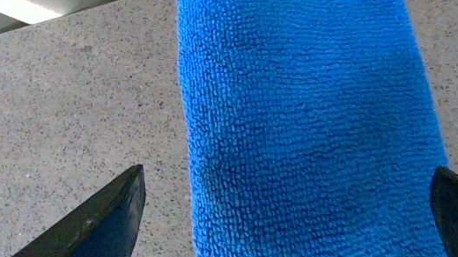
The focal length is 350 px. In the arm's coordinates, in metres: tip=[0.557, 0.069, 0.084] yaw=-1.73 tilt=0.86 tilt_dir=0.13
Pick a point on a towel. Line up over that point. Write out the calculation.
Towel: pixel (305, 120)
Where the gripper would land: (288, 182)
Error right in the image: about 0.005 m
Error up in the image: about 0.022 m
Image right, in the arm's axes = (cos(yaw), sin(yaw)) = (cos(-1.73), sin(-1.73)) = (-0.159, -0.987)
Image up, in the arm's axes = (-sin(yaw), cos(yaw)) = (0.987, -0.159)
Move = error right * image right + error up * image up = 0.005 * (-0.159, -0.987) + 0.022 * (0.987, -0.159) = (0.021, -0.008) m
Goal = tip + move = (0.557, 0.069) + (0.021, -0.008) = (0.578, 0.061) m
Distance to move = sqrt(0.021^2 + (-0.008)^2) = 0.022 m
Already lined up (within 0.02 m)? 0.022 >= 0.02, so no
